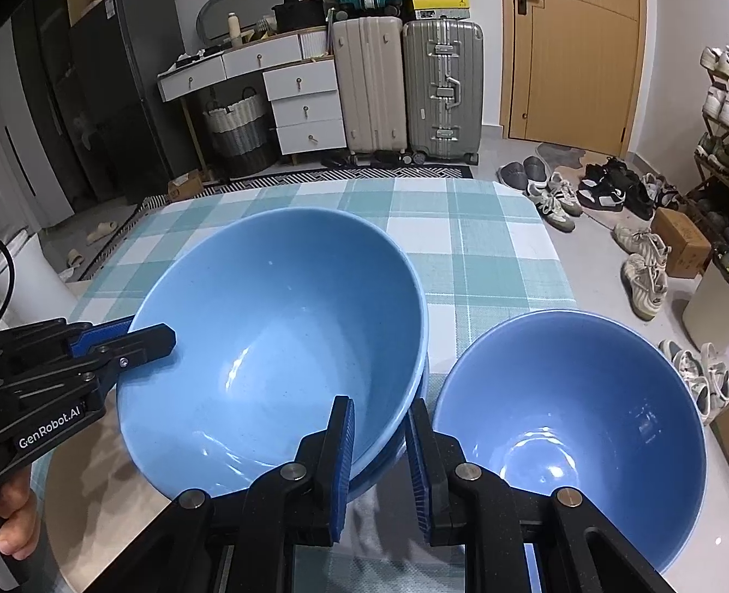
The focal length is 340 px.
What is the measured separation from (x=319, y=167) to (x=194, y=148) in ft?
2.718

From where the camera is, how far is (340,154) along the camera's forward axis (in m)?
1.562

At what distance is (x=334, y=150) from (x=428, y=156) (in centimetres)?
46.5

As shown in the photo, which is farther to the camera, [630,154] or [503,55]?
[630,154]

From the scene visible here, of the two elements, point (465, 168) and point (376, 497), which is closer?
point (376, 497)

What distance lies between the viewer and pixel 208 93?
62.67 inches

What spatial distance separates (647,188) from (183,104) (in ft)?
7.920

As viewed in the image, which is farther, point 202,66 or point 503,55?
point 503,55

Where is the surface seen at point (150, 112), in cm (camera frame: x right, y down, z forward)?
(-116.1, -101.9, 132.5)

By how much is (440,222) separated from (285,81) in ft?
4.426

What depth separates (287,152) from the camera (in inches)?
61.58

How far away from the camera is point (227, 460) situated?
6.00 inches

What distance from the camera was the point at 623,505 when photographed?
0.404 feet

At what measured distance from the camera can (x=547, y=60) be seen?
1325 millimetres

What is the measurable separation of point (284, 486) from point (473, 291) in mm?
270

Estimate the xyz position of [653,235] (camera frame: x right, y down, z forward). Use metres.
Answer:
(1.008, -0.245, 0.826)

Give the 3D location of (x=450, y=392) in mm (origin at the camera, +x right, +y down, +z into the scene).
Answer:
(40, 44, 148)

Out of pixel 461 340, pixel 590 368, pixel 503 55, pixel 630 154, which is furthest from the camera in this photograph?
pixel 630 154

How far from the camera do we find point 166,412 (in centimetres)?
15.2

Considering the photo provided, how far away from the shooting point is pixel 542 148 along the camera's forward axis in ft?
5.410

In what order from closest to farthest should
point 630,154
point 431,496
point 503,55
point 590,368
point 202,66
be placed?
1. point 431,496
2. point 590,368
3. point 202,66
4. point 503,55
5. point 630,154

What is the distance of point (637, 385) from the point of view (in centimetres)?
14.8

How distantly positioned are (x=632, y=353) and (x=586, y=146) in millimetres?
2202
